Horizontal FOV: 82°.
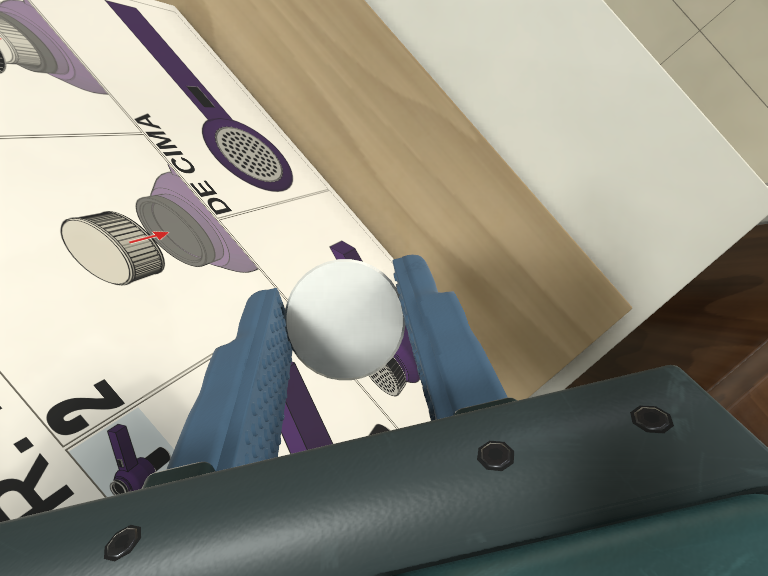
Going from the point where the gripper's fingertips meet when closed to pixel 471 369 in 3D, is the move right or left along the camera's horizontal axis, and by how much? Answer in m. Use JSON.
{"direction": "right", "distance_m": 0.033}

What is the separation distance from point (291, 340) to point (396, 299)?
0.04m

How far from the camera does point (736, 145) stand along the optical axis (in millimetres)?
1181

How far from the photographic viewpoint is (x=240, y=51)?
1.266ft

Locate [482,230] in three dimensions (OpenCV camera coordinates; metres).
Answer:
(0.085, -0.050, 0.382)

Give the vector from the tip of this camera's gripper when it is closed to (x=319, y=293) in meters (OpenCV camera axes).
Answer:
(-0.007, -0.002, -0.008)

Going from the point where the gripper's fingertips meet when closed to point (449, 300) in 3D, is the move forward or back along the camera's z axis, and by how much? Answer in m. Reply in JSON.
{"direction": "back", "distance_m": 0.036}

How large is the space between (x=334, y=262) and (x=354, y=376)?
0.123ft

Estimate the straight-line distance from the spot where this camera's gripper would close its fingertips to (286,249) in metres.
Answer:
0.15

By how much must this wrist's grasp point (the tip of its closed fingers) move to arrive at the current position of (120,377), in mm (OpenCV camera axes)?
(-87, 31, 19)

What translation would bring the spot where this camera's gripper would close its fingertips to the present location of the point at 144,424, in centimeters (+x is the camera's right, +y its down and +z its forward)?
(-7.6, 4.8, 1.5)

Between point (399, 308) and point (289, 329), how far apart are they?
37 millimetres

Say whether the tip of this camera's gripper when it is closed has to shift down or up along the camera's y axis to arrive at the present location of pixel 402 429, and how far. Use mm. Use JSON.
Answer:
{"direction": "down", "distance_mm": 17}

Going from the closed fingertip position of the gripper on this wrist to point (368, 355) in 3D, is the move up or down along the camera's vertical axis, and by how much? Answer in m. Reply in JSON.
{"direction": "down", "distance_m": 0.019}

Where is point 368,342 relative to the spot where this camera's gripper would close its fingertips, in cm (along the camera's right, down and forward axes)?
(0.9, 1.4, -0.9)

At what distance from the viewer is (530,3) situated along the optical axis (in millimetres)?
394

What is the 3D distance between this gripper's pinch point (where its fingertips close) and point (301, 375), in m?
0.10

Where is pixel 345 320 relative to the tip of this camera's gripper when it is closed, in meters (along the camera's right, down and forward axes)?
(0.002, 0.007, -0.008)

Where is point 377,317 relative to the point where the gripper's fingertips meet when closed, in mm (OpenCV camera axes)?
(12, 6, -9)

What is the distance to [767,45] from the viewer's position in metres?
1.18
